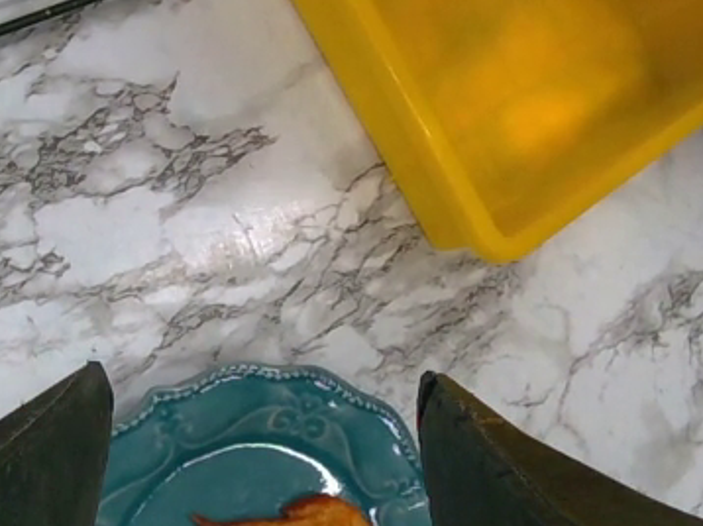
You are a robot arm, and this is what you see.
(1) What depth would a depth sensor at the camera report for the point at 662,214?
Solution: Approximately 51.2 centimeters
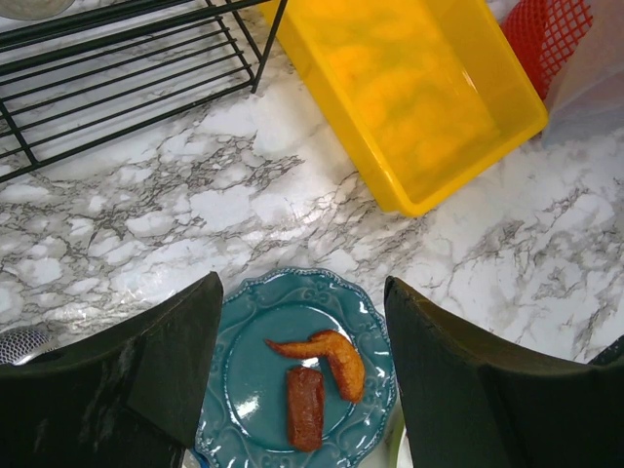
(2) What depth would a depth sensor at the camera report for the point at 97,394?
Solution: Approximately 6.9 centimeters
